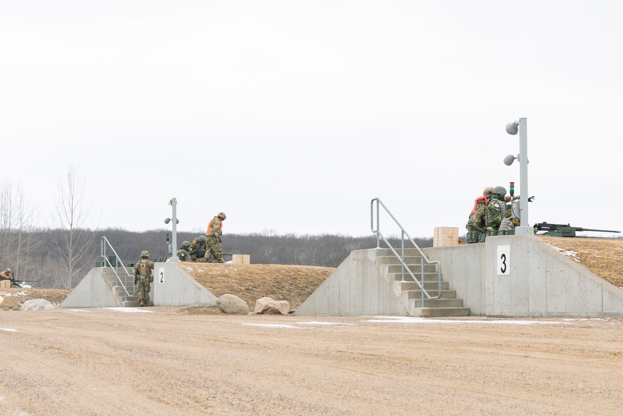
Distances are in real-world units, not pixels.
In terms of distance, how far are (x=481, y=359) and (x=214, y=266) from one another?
21.0 meters

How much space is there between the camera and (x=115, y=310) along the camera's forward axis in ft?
74.5

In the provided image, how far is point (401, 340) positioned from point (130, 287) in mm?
23750

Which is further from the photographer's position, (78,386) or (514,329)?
(514,329)

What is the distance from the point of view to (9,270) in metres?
46.8

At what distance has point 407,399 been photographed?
529 centimetres

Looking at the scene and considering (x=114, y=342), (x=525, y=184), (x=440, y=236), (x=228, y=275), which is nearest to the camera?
(x=114, y=342)

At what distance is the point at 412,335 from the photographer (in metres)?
10.4

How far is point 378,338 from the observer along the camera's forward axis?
10023 mm

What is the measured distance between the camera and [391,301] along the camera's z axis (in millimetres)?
17688

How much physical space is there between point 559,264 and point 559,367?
7.99 metres

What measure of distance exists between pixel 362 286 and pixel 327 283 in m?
1.66

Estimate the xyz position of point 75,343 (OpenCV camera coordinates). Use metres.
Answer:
(-2.97, 1.70, 10.07)

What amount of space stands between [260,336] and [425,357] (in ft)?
11.9

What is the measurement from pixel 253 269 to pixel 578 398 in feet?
77.5

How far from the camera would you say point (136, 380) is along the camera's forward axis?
6512 millimetres

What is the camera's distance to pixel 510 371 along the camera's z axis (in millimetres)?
6488

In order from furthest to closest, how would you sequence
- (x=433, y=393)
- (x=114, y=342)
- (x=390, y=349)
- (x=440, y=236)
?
(x=440, y=236)
(x=114, y=342)
(x=390, y=349)
(x=433, y=393)

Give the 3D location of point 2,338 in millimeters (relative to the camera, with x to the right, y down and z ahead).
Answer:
(-4254, 1803, 11055)

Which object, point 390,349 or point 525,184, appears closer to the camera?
point 390,349

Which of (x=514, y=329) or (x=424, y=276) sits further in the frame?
(x=424, y=276)

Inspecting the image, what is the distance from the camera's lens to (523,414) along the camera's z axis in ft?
15.6

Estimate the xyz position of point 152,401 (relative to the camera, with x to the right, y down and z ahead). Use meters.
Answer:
(-1.09, 1.32, 5.50)
